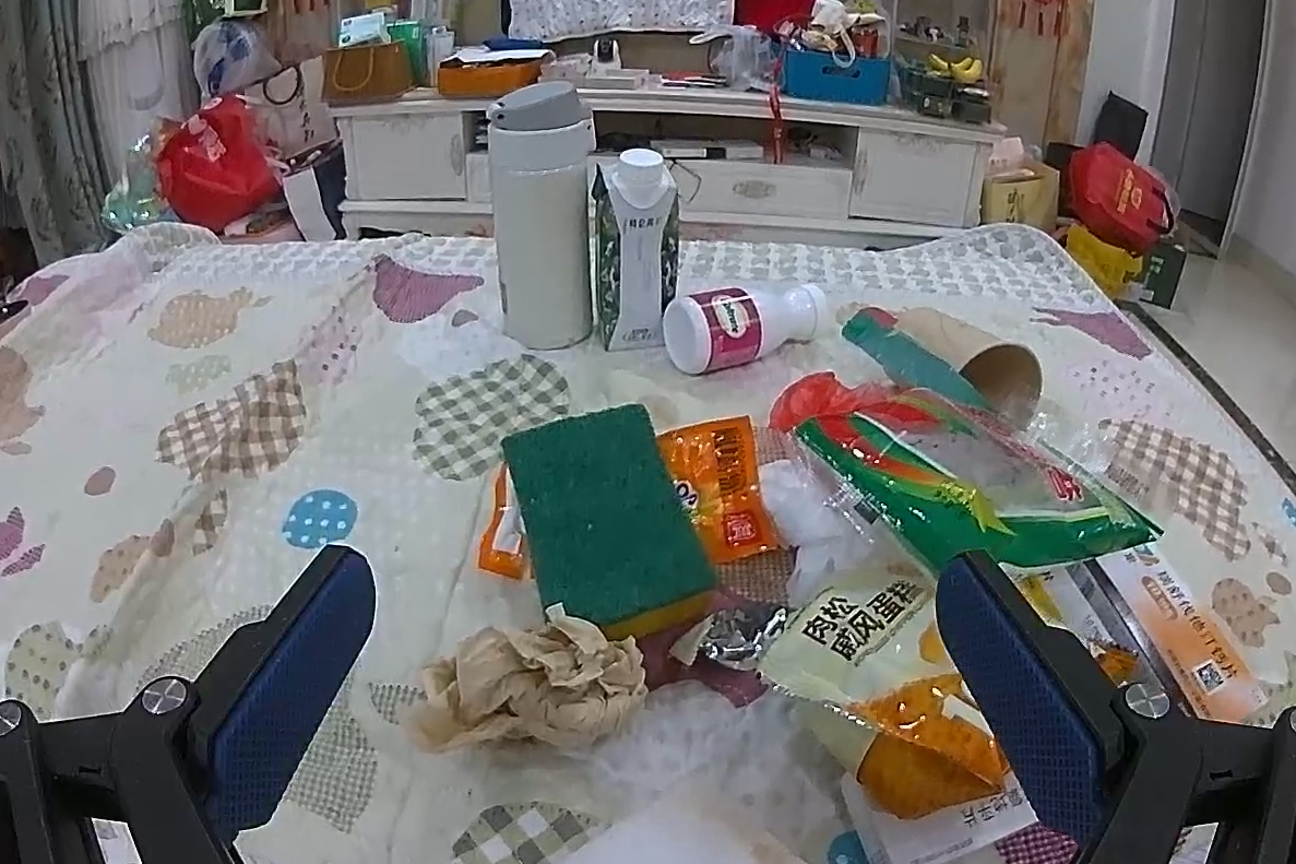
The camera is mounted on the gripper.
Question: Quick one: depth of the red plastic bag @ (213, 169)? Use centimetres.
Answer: 176.0 centimetres.

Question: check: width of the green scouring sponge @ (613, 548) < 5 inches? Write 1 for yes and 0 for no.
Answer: 1

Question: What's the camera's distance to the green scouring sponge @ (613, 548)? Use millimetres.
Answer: 261 millimetres.

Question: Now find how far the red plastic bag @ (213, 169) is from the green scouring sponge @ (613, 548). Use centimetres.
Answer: 218.1 centimetres.

